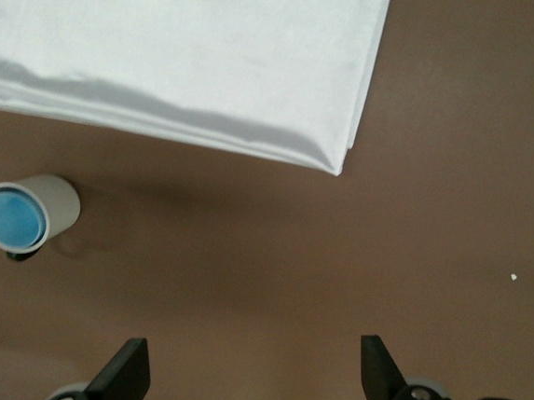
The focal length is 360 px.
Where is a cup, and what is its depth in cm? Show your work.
Location: (28, 211)
Endpoints: (23, 179), (36, 250)
Apparent span = √((36 - 23)² + (250 - 179)²) = 72 px
Actual span ≈ 9.5 cm
Distance from the camera = focal length · actual span / apparent span = 360 · 9.5 / 72 = 47.5 cm
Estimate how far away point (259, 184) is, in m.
0.527
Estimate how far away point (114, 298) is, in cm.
58.7
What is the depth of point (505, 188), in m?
0.518
